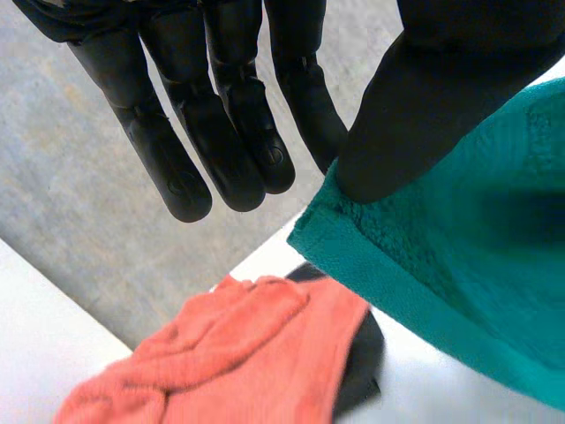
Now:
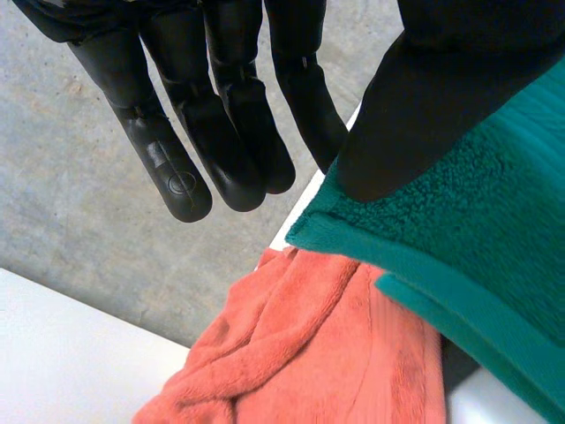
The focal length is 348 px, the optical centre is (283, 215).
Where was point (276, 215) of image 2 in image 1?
[245, 247]
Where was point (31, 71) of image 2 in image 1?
[76, 63]
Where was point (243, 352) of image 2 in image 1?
[187, 356]
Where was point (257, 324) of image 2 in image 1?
[205, 337]
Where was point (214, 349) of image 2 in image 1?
[163, 346]
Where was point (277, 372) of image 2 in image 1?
[211, 379]
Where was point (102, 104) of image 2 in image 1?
hidden
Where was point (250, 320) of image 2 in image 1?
[199, 331]
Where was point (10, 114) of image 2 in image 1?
[43, 91]
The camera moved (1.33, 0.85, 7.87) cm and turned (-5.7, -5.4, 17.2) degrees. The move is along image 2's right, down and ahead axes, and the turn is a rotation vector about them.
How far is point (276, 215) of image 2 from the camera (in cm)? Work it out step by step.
In image 1: (245, 247)
Lens distortion: small
With the camera's turn undone = (245, 247) rotated by (5.7, 5.4, -17.2) degrees = (283, 218)
Disparity in x = 283 - 276 = 7 px, too small to triangulate
Depth by eye ≈ 65.6 cm
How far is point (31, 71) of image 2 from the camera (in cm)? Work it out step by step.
In image 1: (76, 63)
Lens distortion: small
With the camera's turn undone = (76, 63) rotated by (5.7, 5.4, -17.2) degrees = (72, 94)
Disparity in x = 72 - 31 = 41 px
Pixels from centre = 72 - 283 = -211 px
Depth = (focal length * move right - pixels from centre * move ahead) / disparity = (348 * 1.33 - (-211) * 7.87) / 41 = (462.84 - (-1660.57)) / 41 = 2123.41 / 41 = 51.8 cm
